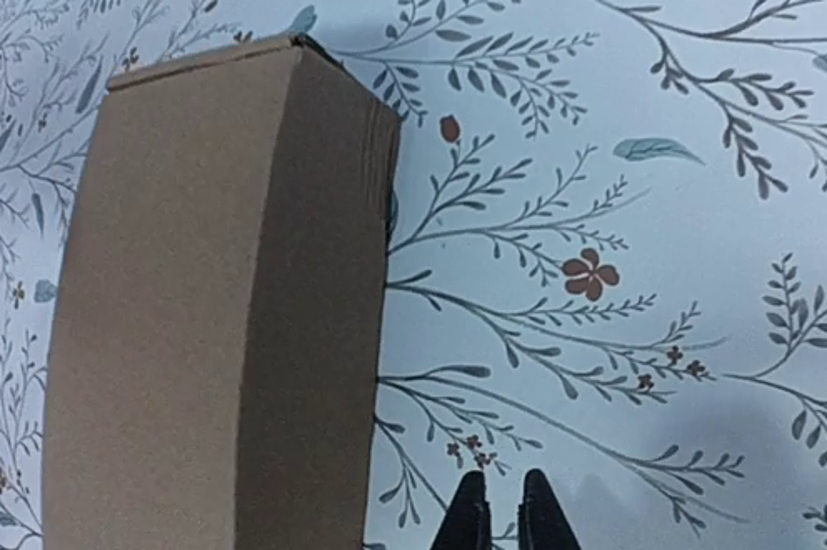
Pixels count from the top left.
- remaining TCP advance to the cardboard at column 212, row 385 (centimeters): 2.2
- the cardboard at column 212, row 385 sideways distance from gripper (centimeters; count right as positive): -6.4
